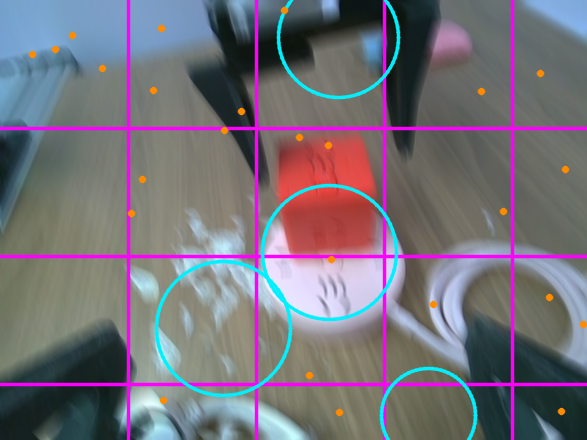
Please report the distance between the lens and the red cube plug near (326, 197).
approximately 0.210 m
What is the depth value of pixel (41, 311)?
approximately 0.289 m
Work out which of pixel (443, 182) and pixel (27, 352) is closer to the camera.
pixel (27, 352)
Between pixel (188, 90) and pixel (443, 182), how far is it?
approximately 0.352 m
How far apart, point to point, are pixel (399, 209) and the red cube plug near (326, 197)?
approximately 0.126 m
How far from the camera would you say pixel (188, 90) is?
approximately 0.485 m
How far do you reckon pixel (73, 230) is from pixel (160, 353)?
approximately 0.169 m
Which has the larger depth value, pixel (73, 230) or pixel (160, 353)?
pixel (73, 230)
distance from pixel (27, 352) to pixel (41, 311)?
approximately 0.034 m
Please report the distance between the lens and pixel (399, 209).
approximately 0.312 m
